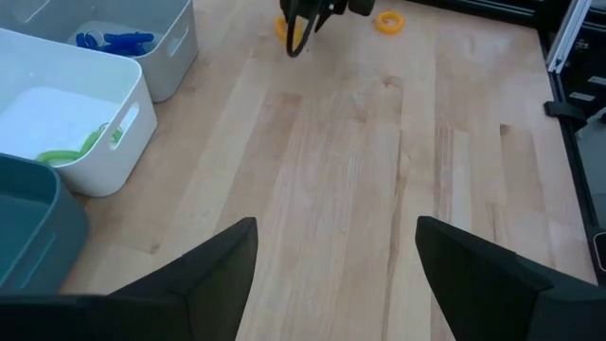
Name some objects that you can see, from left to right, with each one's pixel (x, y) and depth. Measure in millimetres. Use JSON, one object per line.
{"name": "teal plastic bin", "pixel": [44, 229], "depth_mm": 239}
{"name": "green object", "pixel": [49, 157], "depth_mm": 331}
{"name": "white plastic bin", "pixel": [53, 96], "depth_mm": 378}
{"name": "blue object", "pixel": [129, 44], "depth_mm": 406}
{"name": "white plastic bin", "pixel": [173, 48], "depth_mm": 367}

